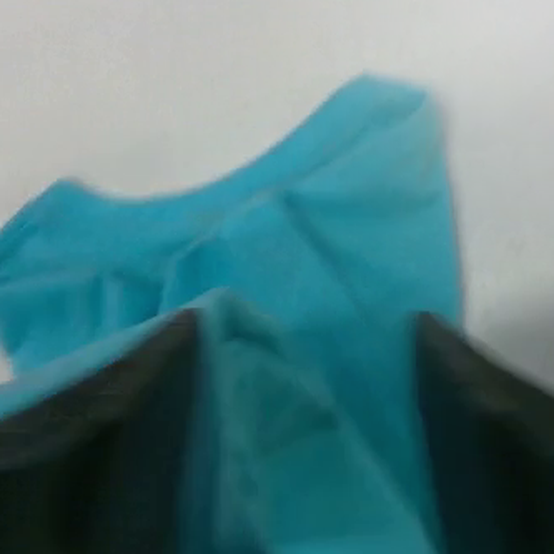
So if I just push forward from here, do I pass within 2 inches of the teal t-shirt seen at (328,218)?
No
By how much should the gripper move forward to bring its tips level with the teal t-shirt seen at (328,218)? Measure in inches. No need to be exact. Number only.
4
